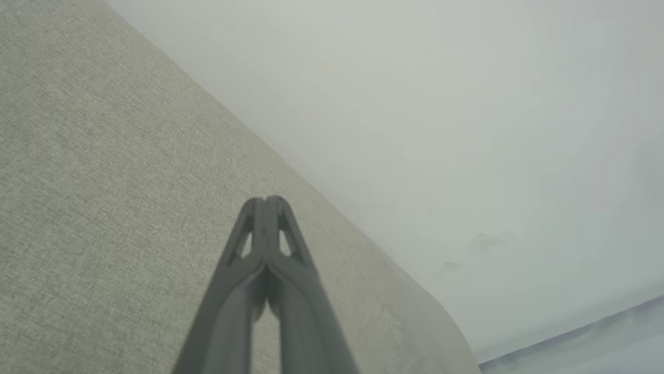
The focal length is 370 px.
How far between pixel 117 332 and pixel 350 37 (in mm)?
540

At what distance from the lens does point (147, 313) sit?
0.18 meters

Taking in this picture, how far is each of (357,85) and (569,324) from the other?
95.4cm

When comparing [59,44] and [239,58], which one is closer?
[59,44]

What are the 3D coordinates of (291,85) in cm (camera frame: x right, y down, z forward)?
(-7.0, -17.5, 62.6)

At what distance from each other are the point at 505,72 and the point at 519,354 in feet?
3.14

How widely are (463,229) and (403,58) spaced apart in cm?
42.5

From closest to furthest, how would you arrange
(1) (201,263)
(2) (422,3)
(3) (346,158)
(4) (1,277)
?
1. (4) (1,277)
2. (1) (201,263)
3. (2) (422,3)
4. (3) (346,158)

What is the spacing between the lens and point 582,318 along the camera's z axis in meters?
1.09

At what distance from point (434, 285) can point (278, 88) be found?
2.096 feet

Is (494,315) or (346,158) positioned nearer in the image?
(346,158)

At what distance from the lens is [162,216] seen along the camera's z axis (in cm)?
22.6

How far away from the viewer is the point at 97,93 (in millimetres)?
243

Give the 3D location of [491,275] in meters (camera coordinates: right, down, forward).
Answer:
(0.386, 0.217, 0.957)

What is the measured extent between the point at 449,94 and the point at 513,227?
37.6 centimetres

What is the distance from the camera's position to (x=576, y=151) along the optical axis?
75.7cm

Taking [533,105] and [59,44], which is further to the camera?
[533,105]

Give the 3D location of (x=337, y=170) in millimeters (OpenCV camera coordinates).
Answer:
(10, -33, 737)

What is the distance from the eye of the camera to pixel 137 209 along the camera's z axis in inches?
8.39

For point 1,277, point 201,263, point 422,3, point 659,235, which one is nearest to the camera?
point 1,277

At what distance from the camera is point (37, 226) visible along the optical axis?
0.16 meters

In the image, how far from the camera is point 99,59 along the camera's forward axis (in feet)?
0.88

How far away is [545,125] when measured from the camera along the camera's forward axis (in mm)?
716
